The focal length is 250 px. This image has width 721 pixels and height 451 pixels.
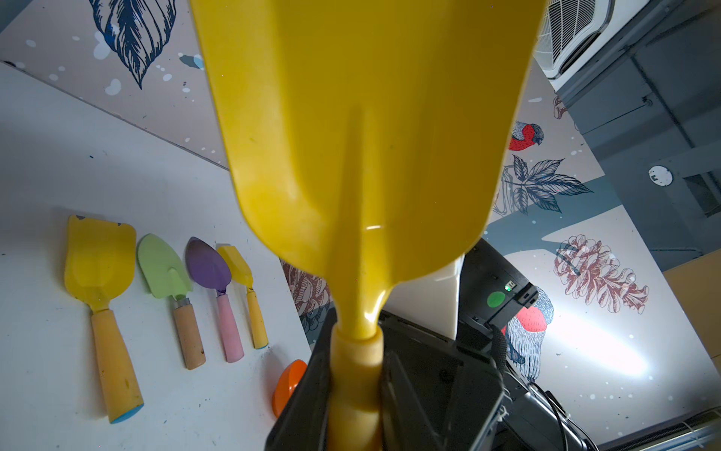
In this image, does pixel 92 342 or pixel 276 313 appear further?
pixel 276 313

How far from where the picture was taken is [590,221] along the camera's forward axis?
69.1cm

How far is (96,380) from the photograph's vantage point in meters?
0.249

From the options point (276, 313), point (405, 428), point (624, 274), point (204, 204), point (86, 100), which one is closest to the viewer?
point (405, 428)

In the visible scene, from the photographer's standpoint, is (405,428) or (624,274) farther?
(624,274)

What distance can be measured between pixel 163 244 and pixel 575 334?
0.966m

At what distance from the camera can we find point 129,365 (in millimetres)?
256

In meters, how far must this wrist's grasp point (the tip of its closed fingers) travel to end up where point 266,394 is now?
0.476

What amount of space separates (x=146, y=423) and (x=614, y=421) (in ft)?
3.313

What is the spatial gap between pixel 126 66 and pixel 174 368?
422 mm

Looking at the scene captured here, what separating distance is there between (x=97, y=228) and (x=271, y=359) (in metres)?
0.369

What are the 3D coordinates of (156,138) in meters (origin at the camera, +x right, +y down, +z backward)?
(-0.370, -0.142, -0.467)

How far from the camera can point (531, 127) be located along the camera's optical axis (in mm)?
733

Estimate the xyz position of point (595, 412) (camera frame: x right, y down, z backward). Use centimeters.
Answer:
(62.5, 47.1, -65.9)

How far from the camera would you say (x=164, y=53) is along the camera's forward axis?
400 millimetres

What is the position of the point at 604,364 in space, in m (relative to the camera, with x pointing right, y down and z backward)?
(0.653, 0.355, -0.663)

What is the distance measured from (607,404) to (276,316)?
2.877 feet

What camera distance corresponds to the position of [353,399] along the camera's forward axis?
7.6 cm

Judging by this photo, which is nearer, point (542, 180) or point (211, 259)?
point (211, 259)

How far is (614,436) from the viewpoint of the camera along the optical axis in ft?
2.125

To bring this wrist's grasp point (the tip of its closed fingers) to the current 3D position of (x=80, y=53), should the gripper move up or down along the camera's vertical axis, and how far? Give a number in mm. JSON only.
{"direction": "up", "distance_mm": 263}

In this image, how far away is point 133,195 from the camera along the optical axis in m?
0.374

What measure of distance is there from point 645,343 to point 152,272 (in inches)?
43.02

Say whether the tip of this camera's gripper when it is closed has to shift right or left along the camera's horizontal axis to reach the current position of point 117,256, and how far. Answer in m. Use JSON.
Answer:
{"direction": "left", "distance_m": 0.282}

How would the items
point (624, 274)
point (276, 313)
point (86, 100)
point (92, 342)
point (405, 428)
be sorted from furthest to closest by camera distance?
point (624, 274), point (276, 313), point (86, 100), point (92, 342), point (405, 428)

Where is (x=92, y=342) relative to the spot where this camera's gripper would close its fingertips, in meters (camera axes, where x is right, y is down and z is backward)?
(-0.271, 0.066, -0.163)

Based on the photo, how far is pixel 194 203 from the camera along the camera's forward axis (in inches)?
19.51
